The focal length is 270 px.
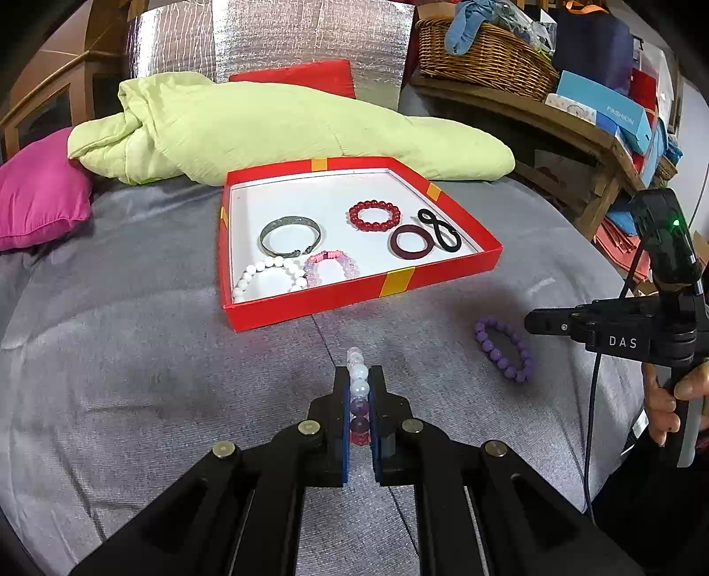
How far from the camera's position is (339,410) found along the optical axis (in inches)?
3.58

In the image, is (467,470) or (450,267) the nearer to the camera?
(467,470)

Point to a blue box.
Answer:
(607, 110)

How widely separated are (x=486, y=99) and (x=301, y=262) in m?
0.767

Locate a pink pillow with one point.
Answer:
(40, 195)

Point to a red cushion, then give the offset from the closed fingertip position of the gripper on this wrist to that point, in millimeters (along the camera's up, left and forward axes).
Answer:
[301, 75], offset (784, 172, 511)

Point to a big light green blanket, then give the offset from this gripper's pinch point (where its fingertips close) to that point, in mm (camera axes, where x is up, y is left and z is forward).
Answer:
(283, 129), offset (287, 101, 193)

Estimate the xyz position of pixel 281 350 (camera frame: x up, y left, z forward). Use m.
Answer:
(-0.032, 0.051, 0.185)

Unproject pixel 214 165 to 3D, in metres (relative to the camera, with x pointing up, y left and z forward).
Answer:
(0.197, 0.198, 0.312)

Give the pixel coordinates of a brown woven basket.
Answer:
(482,58)

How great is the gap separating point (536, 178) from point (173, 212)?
998mm

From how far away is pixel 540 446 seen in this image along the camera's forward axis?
0.141m

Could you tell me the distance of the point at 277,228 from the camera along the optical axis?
28.1 centimetres

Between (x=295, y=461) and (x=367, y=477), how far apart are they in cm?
8.9

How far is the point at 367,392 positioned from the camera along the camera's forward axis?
0.354 feet

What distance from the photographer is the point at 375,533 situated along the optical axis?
0.355 ft

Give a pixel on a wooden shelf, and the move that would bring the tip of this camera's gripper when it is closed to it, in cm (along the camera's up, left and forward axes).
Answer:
(553, 129), offset (45.8, -48.2, 28.8)

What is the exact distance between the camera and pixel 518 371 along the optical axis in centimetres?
18.1

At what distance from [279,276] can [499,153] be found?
1.729ft

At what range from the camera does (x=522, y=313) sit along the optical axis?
22.9 centimetres

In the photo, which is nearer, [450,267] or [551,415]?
[551,415]

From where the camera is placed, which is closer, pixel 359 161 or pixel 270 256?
pixel 270 256

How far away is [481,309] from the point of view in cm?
22.8
